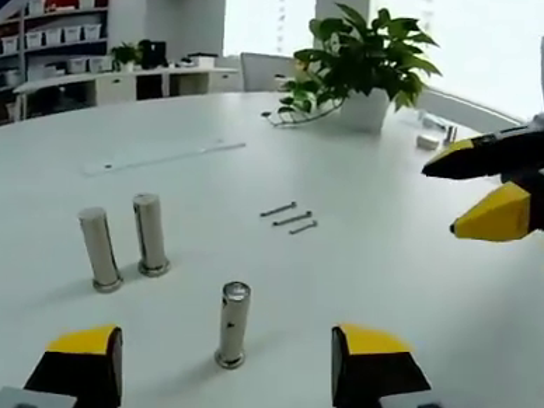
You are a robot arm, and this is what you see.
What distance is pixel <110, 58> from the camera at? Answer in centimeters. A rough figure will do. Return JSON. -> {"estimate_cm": 304}
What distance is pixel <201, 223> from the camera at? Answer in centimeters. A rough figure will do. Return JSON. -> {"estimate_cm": 30}
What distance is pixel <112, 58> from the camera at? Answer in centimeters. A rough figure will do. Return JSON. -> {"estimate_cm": 285}
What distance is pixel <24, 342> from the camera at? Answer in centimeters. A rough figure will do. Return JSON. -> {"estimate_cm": 13}
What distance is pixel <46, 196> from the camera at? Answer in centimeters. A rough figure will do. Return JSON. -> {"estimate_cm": 30}
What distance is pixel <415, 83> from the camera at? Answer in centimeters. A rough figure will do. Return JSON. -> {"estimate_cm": 74}
